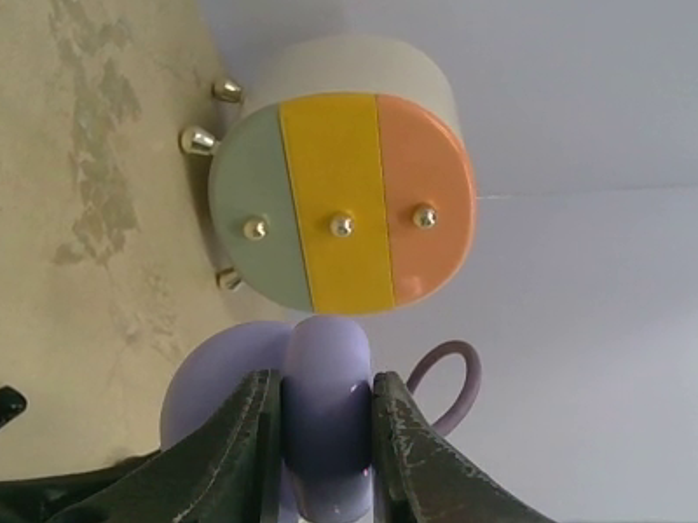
What is the Euclidean distance between point 458,156 and the lavender charging case @ 330,448?
The distance from point 458,156 to the lavender charging case @ 330,448 is 46.2 cm.
Which sits closer to the camera, point 458,156 or the lavender charging case @ 330,448, in this frame?
Comparing how far point 458,156 and the lavender charging case @ 330,448 are from the camera, the nearer is the lavender charging case @ 330,448.
Point 663,180 or point 294,436: which one is nearer the camera?
In the depth comparison of point 663,180 and point 294,436, the closer one is point 294,436.
Tell me how far into the scene point 414,176 sits, measured from the camera.
The depth of point 414,176 is 58.4 cm.
